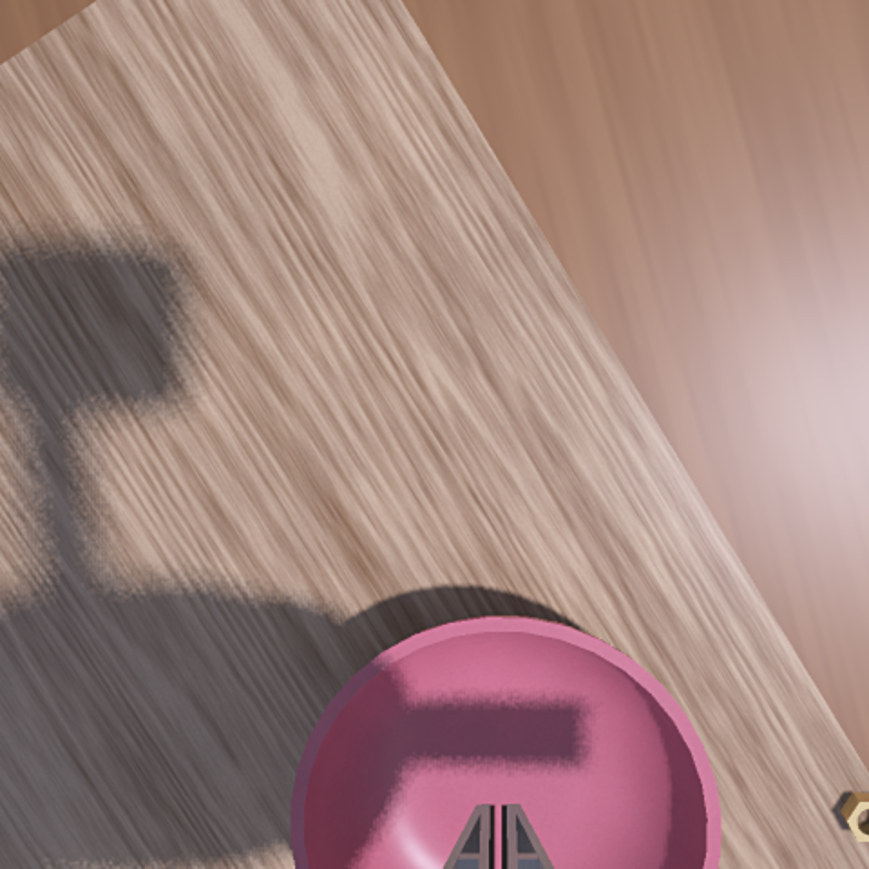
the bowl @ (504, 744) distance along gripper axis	1.8 in.
